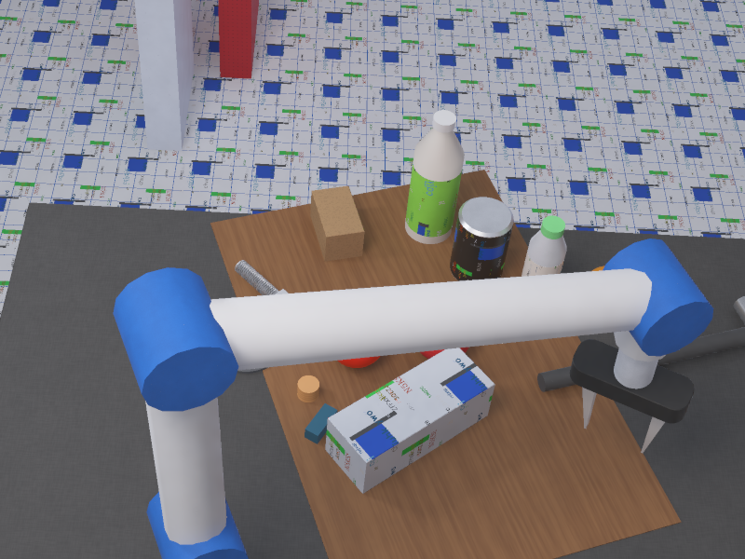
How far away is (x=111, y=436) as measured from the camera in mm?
1554

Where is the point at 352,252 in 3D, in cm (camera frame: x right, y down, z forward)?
(-2.8, -3.7, 176.3)

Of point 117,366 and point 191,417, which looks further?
point 117,366

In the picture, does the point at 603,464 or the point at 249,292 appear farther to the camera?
the point at 249,292

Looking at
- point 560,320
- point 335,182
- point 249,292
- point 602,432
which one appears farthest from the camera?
point 335,182

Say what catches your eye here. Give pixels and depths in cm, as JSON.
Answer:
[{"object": "block", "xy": [319, 424], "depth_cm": 156.3}, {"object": "box", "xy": [336, 223], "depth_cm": 174.2}]

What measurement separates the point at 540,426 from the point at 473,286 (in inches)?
19.63

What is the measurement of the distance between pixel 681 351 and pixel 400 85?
6.075ft

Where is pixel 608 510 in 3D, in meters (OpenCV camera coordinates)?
(0.284, 0.277, 1.533)

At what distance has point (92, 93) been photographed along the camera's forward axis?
10.769ft

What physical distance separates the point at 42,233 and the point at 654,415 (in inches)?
34.53

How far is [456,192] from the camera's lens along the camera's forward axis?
1.745 meters

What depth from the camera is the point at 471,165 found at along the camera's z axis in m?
3.206

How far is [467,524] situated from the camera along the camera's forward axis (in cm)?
150.6

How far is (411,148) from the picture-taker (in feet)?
10.600

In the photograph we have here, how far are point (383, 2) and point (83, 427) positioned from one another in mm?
2308

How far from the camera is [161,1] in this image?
2.820m

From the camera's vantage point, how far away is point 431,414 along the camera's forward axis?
1.523m
